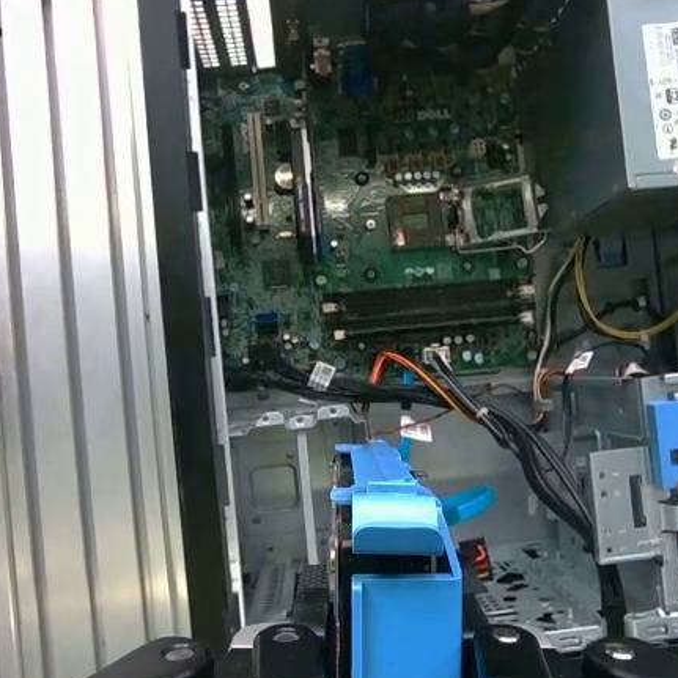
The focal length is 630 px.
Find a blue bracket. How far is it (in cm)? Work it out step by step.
Position in the image: (405, 614)
Endpoints: (353, 586), (459, 576)
Size in the image = √((459 - 353)² + (586 - 576)²) = 106 px
Physical size ≈ 2.0 cm
Depth = focal length × physical size / size in the image = 630 × 2.0 / 106 = 11.9 cm
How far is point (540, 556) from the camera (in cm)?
48.2
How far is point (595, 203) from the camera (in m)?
0.386
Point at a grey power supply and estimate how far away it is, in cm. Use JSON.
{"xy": [642, 126], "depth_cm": 34.8}
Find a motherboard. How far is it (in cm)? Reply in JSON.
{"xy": [373, 202], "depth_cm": 48.1}
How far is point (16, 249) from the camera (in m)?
0.485
